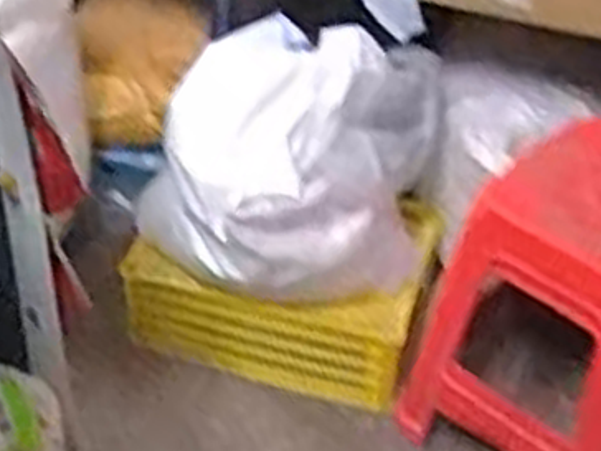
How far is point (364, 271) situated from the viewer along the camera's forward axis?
5.216 feet

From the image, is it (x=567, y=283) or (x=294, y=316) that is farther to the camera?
(x=294, y=316)

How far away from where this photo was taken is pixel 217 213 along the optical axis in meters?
1.490

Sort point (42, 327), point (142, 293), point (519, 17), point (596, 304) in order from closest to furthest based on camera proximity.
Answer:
point (42, 327) < point (596, 304) < point (519, 17) < point (142, 293)

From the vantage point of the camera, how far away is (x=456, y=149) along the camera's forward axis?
1.691 meters

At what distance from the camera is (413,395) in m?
1.611

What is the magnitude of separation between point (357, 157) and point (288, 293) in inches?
8.37

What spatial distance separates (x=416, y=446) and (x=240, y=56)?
61.4 centimetres

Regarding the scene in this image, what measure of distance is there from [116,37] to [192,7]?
0.161 meters

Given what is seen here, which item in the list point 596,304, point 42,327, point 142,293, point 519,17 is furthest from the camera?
point 142,293

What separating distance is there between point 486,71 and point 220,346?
543mm

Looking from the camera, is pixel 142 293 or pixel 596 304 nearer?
pixel 596 304

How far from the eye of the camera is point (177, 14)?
1.765m

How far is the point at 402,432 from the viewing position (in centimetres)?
162.8

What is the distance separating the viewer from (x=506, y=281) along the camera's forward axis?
1474mm

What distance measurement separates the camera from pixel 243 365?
5.585 ft

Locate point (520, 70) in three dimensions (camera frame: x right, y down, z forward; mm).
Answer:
(297, -211, 1616)

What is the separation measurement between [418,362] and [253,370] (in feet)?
0.814

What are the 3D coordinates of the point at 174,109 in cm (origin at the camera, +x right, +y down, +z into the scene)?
(-19.7, -18.1, 180.5)

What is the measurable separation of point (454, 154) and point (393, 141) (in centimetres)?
9.2

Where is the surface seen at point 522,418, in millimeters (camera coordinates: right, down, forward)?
(277, 243, 1514)

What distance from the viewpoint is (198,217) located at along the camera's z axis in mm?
1543
